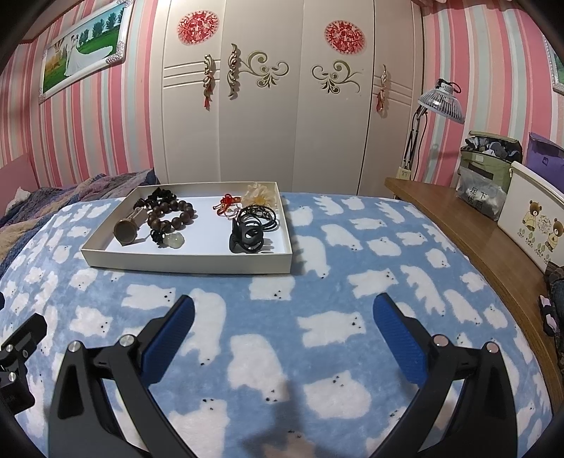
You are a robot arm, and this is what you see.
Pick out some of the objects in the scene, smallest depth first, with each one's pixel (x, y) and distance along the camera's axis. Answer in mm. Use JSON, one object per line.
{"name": "pale jade pendant", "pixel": [175, 240], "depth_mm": 307}
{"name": "white shallow box", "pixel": [205, 249], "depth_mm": 310}
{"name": "brown bead bracelet", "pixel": [159, 228], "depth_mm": 330}
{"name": "silver desk lamp", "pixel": [441, 100], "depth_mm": 488}

